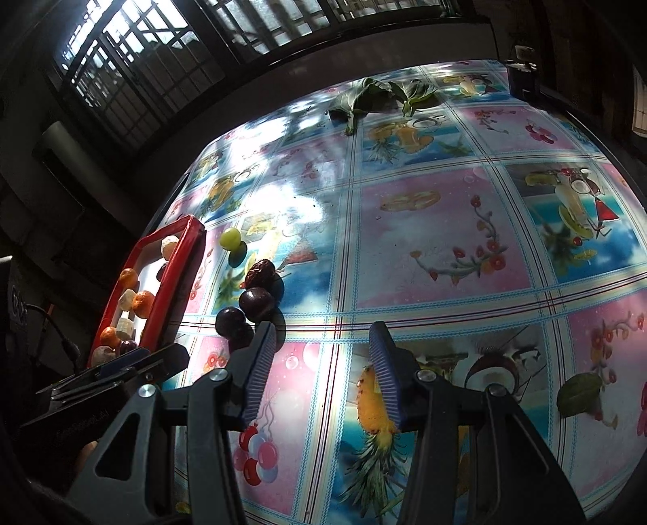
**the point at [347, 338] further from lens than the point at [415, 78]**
no

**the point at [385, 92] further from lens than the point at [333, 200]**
yes

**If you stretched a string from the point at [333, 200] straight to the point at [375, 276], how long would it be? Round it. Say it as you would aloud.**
ten centimetres

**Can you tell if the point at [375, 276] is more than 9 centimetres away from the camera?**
yes

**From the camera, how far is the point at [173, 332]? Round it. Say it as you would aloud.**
twenty-three centimetres

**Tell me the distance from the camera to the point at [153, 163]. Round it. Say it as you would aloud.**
one hundred forty-one centimetres

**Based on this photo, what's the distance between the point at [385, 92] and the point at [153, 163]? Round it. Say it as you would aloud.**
one hundred seventy-seven centimetres

